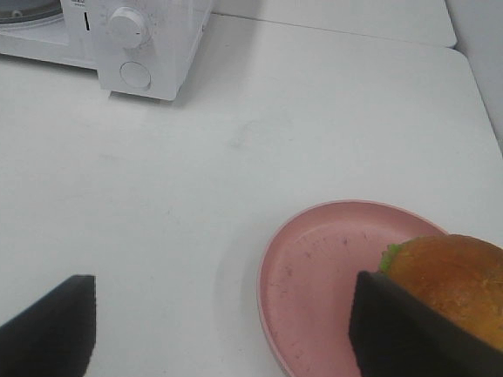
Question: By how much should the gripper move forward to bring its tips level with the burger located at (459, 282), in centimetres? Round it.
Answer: approx. 14 centimetres

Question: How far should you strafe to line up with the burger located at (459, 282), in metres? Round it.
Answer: 0.15 metres right

